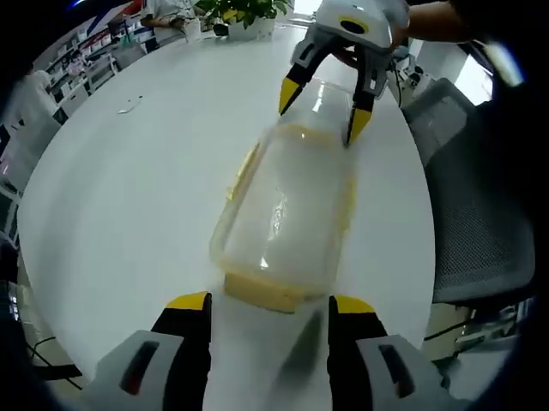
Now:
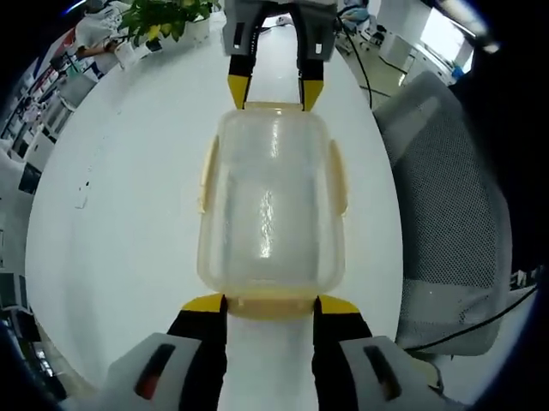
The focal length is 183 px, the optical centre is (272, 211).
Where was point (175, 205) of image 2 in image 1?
[231, 109]
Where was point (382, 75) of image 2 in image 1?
hidden
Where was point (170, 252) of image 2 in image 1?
[214, 135]
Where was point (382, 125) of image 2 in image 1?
[407, 116]
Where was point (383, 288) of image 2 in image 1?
[418, 221]
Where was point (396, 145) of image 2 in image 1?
[419, 131]
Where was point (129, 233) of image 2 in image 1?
[173, 123]
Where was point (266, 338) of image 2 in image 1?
[299, 234]
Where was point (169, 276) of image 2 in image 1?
[203, 153]
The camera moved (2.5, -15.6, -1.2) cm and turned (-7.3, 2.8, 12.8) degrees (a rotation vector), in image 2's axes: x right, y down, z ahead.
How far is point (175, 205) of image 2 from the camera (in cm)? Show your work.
In image 1: (231, 109)
Lens distortion: too large to triangulate
Estimated depth ≈ 22.5 cm
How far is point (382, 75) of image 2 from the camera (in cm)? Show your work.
In image 1: hidden, so can't triangulate
Estimated depth ≈ 180.6 cm
